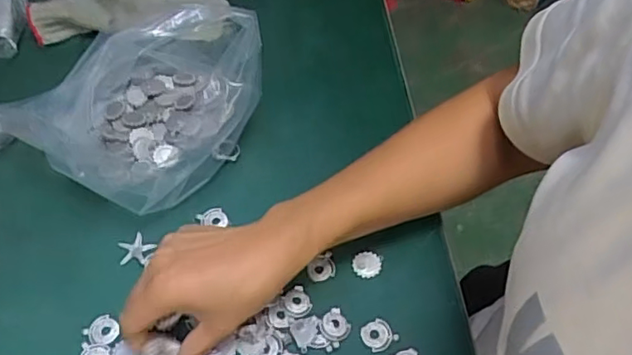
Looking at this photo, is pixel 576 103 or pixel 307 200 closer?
pixel 576 103

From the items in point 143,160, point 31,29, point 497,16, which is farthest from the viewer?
point 497,16

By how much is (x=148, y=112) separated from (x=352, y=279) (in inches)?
9.42

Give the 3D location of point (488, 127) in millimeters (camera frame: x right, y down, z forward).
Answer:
(123, -36, 409)

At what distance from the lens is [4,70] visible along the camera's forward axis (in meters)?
0.57

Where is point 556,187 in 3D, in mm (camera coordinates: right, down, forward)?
(111, 4, 265)

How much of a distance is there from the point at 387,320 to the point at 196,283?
143 millimetres

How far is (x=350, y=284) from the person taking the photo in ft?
1.41

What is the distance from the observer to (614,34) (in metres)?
0.28

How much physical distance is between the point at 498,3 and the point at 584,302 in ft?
5.62

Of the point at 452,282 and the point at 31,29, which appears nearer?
the point at 452,282

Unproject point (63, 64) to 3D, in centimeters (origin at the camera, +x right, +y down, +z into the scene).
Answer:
(-25.1, -11.3, 57.3)

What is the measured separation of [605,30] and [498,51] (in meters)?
1.45

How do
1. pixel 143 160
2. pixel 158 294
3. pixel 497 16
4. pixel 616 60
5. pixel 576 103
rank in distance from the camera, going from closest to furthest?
pixel 616 60
pixel 576 103
pixel 158 294
pixel 143 160
pixel 497 16

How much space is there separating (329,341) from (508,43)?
4.741 feet

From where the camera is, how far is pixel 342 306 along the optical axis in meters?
0.41

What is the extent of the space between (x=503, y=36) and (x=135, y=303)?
1521mm

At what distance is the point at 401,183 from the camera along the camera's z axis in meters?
0.40

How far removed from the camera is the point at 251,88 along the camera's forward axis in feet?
1.46

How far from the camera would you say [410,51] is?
160.2cm

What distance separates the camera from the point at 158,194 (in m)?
0.45

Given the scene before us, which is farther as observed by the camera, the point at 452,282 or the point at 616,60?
the point at 452,282

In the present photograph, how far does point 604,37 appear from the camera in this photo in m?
0.28
